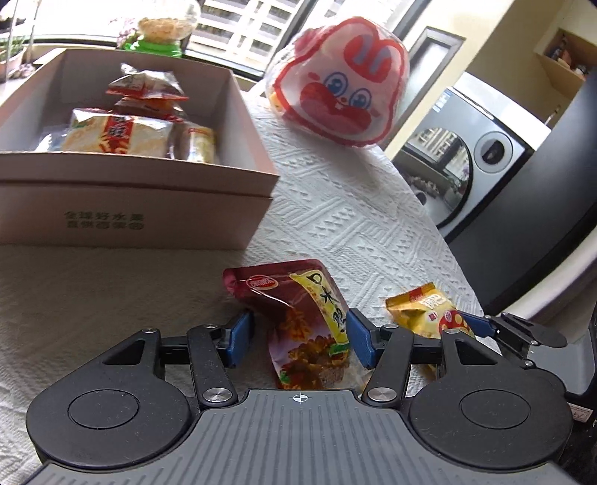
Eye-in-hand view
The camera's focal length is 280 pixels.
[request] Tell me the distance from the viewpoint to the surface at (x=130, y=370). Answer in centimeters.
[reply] 6.3 cm
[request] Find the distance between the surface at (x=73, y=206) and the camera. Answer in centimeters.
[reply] 10.9 cm
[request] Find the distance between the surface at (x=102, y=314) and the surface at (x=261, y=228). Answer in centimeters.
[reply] 13.7 cm
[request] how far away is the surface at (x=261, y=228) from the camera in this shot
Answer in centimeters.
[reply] 22.1 cm
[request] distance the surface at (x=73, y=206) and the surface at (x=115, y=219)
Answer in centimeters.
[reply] 2.7 cm
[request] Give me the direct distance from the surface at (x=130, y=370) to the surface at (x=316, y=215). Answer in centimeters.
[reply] 22.6 cm
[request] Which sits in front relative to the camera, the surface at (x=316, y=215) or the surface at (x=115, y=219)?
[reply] the surface at (x=115, y=219)
